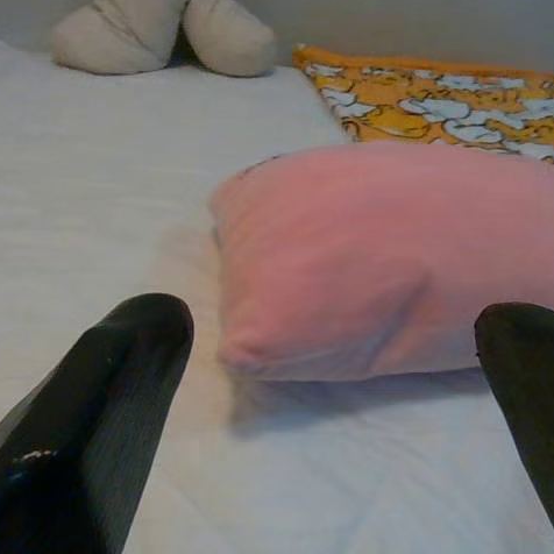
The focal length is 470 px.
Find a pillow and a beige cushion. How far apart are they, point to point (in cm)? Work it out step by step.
Pillow: pixel (366, 251), depth ~ 29.1 cm
Beige cushion: pixel (228, 38), depth ~ 94.3 cm
Difference in the image plane ~ 49.4 cm
Depth difference = 94.3 - 29.1 = 65.2 cm
Total distance = sqrt(difference in the image plane**2 + depth difference**2) = sqrt(49.4**2 + 65.2**2) = 81.8 cm
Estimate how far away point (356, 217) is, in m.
0.302
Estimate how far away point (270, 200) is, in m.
0.337
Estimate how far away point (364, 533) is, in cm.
27.3
